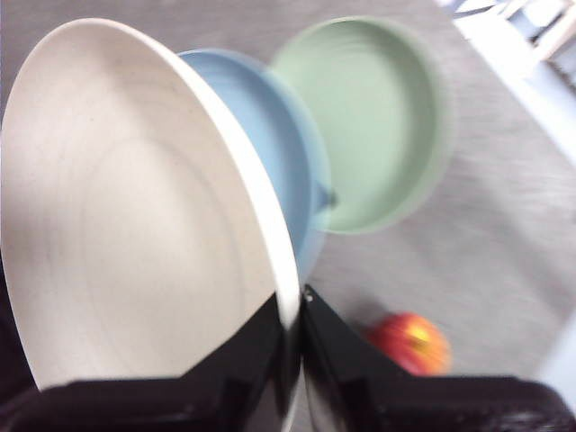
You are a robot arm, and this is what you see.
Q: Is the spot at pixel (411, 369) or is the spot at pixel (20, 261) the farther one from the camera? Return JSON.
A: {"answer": "spot at pixel (411, 369)"}
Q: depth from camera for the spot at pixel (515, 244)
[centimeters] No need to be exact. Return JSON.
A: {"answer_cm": 59}
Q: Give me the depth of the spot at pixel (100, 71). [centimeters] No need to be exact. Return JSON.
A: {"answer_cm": 16}
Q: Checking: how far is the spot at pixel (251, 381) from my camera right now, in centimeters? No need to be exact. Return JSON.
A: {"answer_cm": 8}
